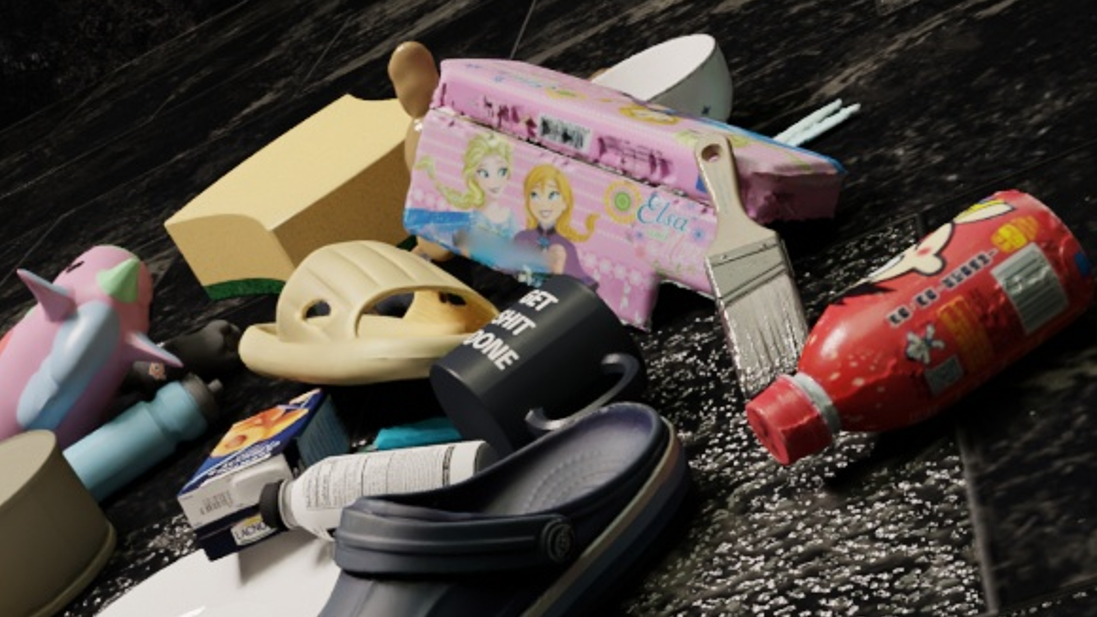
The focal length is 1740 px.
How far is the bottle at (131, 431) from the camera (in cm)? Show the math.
Opposite edges: (79, 479), (217, 387)
Real span across the view: about 10.7 cm
Span in pixels = sqrt((217 - 79)^2 + (479 - 387)^2) = 166 px
Distance from the camera = focal length * real span / span in pixels = 1740 * 10.7 / 166 = 112.2 cm
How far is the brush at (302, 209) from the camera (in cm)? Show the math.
Opposite edges: (188, 265), (411, 119)
Real span across the view: about 20.3 cm
Span in pixels = sqrt((411 - 188)^2 + (265 - 119)^2) = 267 px
Distance from the camera = focal length * real span / span in pixels = 1740 * 20.3 / 267 = 132.3 cm
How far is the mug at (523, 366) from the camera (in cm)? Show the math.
Opposite edges: (455, 428), (613, 311)
Real span across the view: about 9.2 cm
Span in pixels = sqrt((613 - 455)^2 + (428 - 311)^2) = 197 px
Distance from the camera = focal length * real span / span in pixels = 1740 * 9.2 / 197 = 81.3 cm
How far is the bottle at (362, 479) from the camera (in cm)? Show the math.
Opposite edges: (285, 528), (482, 441)
Real span across the view: about 10.1 cm
Span in pixels = sqrt((482 - 285)^2 + (528 - 441)^2) = 215 px
Distance from the camera = focal length * real span / span in pixels = 1740 * 10.1 / 215 = 81.7 cm
